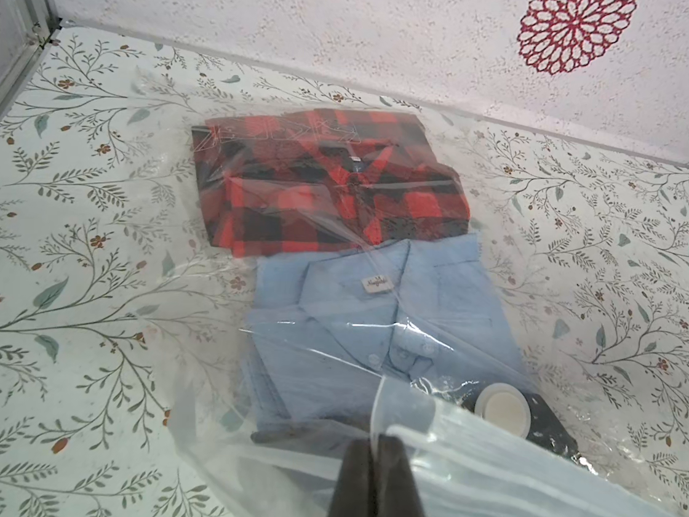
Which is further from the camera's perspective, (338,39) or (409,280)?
(338,39)

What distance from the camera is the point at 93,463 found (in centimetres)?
34.4

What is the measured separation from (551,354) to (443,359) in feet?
0.463

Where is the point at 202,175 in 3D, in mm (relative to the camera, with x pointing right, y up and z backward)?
(-158, 90, -481)

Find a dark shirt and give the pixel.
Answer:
(549, 434)

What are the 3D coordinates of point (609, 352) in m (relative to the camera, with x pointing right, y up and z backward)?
(0.324, -0.108, -0.482)

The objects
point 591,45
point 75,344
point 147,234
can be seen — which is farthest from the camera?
point 591,45

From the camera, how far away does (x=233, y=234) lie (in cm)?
45.3

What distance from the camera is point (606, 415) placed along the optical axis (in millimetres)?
444

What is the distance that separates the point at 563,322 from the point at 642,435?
135mm

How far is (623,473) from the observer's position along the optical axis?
41.7 cm

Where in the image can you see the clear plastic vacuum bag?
[524,498]

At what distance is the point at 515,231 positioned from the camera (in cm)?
54.2

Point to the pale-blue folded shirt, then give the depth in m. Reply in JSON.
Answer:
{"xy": [382, 320], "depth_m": 0.430}

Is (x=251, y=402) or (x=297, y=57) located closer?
(x=251, y=402)

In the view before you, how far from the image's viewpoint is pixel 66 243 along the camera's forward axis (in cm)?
41.7

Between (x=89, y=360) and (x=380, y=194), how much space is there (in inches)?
12.77

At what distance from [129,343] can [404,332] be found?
25.1 cm

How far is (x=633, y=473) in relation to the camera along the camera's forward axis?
1.375 feet

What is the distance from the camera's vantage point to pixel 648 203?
637 mm

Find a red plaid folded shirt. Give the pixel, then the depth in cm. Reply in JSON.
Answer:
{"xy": [333, 188], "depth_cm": 50.4}
